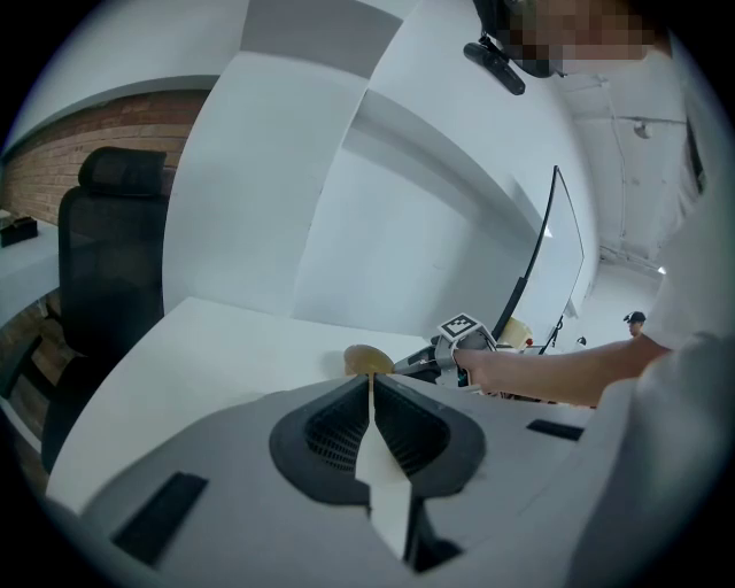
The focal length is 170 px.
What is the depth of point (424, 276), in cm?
79.7
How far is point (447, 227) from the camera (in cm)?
74.4
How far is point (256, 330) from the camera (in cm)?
37.0
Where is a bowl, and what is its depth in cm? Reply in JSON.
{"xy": [364, 360], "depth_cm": 35.9}
